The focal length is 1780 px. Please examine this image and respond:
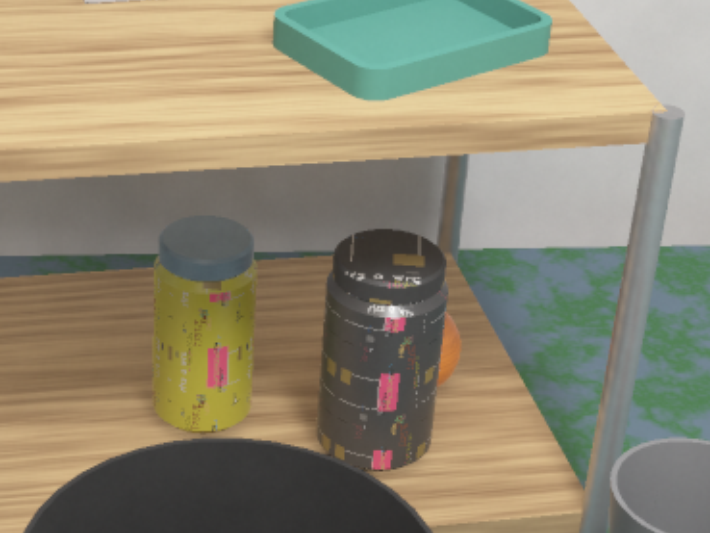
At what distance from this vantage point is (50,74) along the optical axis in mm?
899

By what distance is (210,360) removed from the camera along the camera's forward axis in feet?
3.394

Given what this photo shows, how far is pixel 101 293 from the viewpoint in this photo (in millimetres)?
1197

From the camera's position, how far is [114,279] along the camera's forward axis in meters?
1.213

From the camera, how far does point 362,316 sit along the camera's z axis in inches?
38.98

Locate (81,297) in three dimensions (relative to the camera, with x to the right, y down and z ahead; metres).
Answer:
(-0.184, 0.021, 1.191)

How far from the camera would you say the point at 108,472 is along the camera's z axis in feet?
2.881

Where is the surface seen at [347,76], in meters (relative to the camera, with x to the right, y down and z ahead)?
(-0.004, -0.095, 0.896)

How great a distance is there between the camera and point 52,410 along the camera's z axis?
3.532ft

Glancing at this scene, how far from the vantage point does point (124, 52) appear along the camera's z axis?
3.039ft

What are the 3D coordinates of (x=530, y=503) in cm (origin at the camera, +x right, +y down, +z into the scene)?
(10.0, 13.6, 103.3)

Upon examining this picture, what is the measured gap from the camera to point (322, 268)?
1245mm
